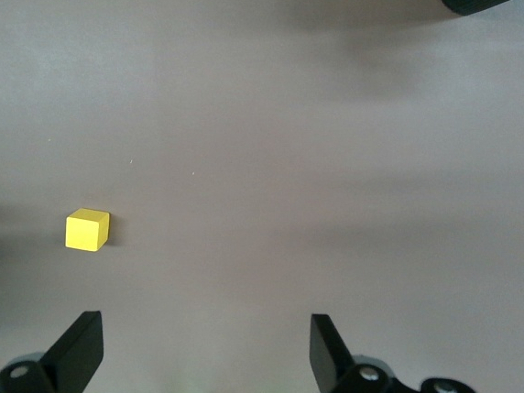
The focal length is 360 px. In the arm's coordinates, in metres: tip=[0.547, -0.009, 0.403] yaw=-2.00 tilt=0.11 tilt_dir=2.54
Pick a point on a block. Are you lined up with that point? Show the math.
Block: pixel (87, 224)
Where the gripper would land: (228, 174)
Offset right in the picture ≈ -0.211 m
Offset up in the picture ≈ -0.066 m
Picture right, in the arm's axes = (cos(yaw), sin(yaw)) = (cos(-2.00), sin(-2.00)) = (-0.416, -0.909)
Picture up, in the arm's axes = (-sin(yaw), cos(yaw)) = (0.909, -0.416)
Move = offset right × picture right + offset up × picture up = -0.211 × (-0.416, -0.909) + (-0.066) × (0.909, -0.416) = (0.028, 0.219) m
New position = tip + move = (0.547, -0.009) + (0.028, 0.219) = (0.575, 0.210) m
Distance to move = √(0.028² + 0.219²) = 0.221 m
Lined up (within 0.02 m)? 0.221 ≥ 0.02, so no
